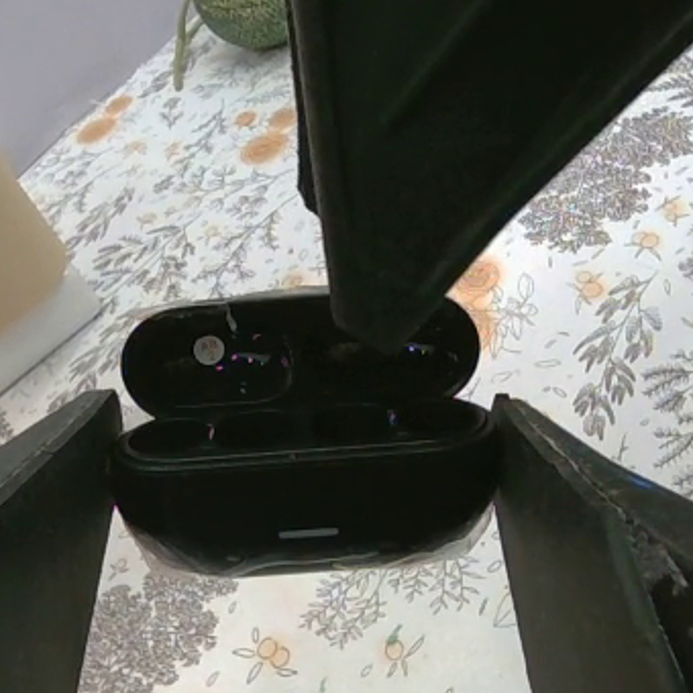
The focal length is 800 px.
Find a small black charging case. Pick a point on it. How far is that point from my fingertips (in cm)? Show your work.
Where the fingertips would meet: pixel (306, 414), depth ≈ 14.9 cm
Small black charging case: pixel (300, 447), depth ≈ 12.9 cm
Forward = object depth - fingertip depth = 12.9 - 14.9 = -2.0 cm
Right of the fingertips ≈ -0.1 cm
Down from the fingertips ≈ 0.3 cm
Straight-line distance = √(forward² + right² + down²) = √((-2.0)² + (-0.1)² + 0.3²) = 2.0 cm
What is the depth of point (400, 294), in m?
0.12
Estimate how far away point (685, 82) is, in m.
0.54
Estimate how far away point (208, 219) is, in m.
0.60
